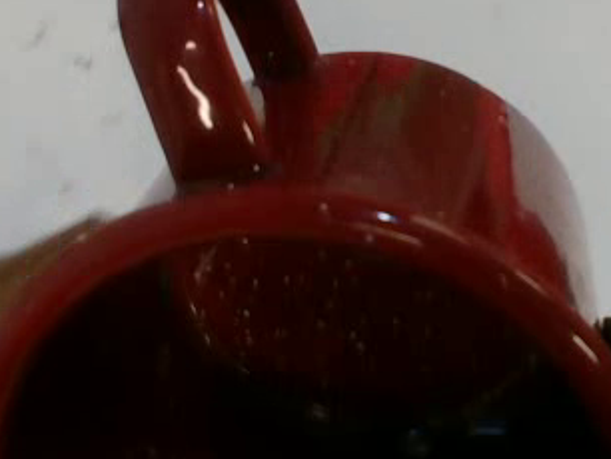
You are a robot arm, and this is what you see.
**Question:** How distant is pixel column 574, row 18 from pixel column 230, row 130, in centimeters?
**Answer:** 43 cm.

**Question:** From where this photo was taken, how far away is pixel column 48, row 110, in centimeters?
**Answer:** 54 cm.

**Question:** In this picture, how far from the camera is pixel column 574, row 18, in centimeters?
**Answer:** 54 cm.

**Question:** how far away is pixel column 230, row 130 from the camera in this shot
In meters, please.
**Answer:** 0.14 m.

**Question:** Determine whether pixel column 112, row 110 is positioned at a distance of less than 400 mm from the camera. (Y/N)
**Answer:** N.

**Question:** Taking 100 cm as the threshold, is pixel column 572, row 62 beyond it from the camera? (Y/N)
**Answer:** N.

